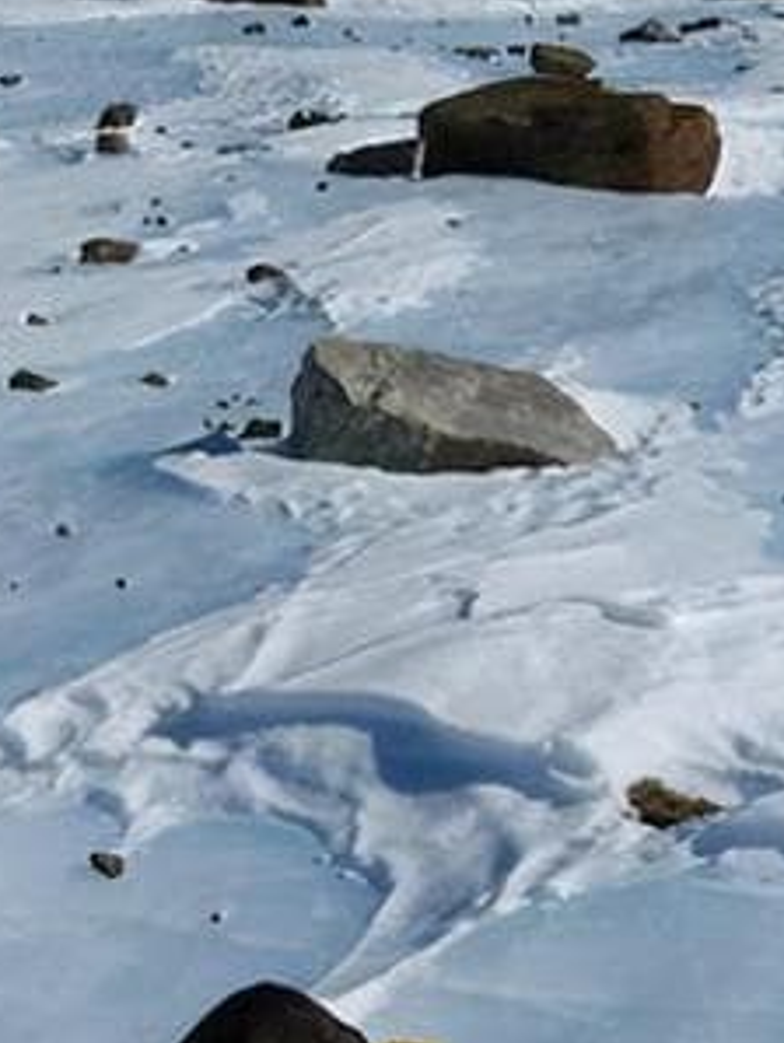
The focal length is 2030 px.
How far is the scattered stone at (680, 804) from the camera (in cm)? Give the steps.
Edges: (628, 785), (709, 817)
True span: about 21.6 cm
Span in the image = sqrt((709 - 628)^2 + (817 - 785)^2) = 87 px
Distance = focal length * true span / span in the image = 2030 * 21.6 / 87 = 504.0 cm
